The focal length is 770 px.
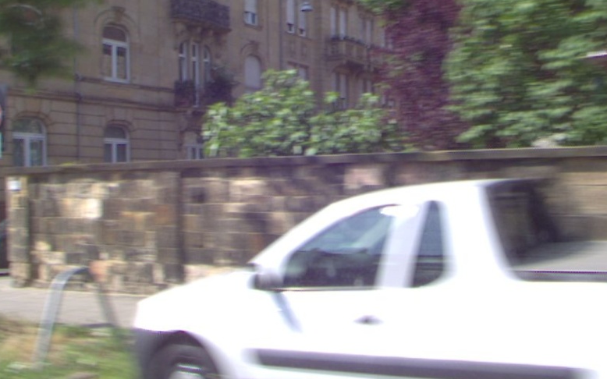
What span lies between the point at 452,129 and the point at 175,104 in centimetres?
2129

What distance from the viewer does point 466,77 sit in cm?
1039

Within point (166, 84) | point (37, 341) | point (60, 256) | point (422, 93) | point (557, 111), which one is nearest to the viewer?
point (37, 341)

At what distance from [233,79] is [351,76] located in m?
12.1

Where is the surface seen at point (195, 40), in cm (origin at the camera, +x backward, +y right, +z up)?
(-3380, -476, 627)

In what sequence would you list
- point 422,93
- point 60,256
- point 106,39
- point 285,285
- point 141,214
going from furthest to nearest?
point 106,39 > point 422,93 > point 60,256 > point 141,214 > point 285,285

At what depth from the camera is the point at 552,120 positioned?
9827mm

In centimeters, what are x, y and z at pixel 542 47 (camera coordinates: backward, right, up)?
(-1125, 350, 199)

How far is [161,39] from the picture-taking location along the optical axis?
32135 mm

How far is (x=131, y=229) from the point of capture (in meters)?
10.8

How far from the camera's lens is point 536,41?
1040 cm

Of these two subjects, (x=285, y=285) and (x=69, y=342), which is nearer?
(x=285, y=285)

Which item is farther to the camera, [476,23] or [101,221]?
[101,221]

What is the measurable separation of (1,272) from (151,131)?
16.2m

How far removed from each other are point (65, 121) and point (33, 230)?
16638 millimetres

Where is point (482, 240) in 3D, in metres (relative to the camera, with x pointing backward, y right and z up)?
(-3.96, 0.93, -0.26)

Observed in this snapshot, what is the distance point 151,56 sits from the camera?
3169 cm

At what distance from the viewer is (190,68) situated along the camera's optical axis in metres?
33.6

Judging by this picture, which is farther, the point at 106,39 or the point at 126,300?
the point at 106,39

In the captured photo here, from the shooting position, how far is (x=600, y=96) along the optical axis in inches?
360

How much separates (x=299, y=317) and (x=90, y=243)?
753cm

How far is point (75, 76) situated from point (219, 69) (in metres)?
26.2

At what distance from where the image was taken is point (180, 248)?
1031cm
